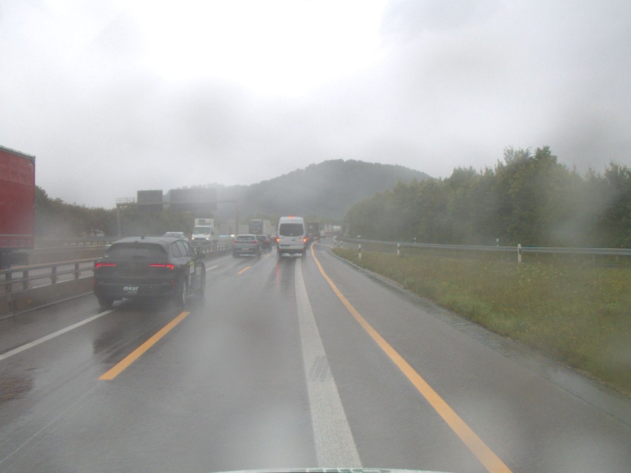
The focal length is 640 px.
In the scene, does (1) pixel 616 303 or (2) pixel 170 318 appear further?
(1) pixel 616 303

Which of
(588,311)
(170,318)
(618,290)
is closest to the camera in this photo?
(170,318)

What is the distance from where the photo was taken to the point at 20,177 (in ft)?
67.8

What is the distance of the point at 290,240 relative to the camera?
41.8m

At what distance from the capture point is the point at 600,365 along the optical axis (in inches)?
312

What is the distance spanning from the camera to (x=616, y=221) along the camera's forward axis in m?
40.1

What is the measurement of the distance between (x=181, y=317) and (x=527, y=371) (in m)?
6.69

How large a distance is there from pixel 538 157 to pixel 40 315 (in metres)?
49.0

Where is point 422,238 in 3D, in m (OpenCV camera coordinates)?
(12.59, 0.23, 74.88)

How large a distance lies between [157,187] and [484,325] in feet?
21.4

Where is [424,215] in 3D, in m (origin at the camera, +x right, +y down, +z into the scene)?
(13.30, -2.48, 78.00)

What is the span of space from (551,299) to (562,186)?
35.5 meters

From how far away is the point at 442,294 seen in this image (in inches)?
624

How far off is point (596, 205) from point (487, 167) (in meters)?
22.4

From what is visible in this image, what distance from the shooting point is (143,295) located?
12.1m

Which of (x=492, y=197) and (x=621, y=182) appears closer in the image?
(x=621, y=182)

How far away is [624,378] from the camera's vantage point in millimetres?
7228

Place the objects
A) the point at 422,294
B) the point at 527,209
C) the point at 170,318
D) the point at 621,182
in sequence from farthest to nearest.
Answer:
1. the point at 527,209
2. the point at 621,182
3. the point at 422,294
4. the point at 170,318

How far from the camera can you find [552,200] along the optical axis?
46.8m

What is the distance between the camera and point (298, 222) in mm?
41990

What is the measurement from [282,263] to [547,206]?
2034 cm

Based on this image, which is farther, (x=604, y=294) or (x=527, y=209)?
(x=527, y=209)

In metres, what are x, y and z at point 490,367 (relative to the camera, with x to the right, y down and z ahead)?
(2.07, 1.48, 7.59)
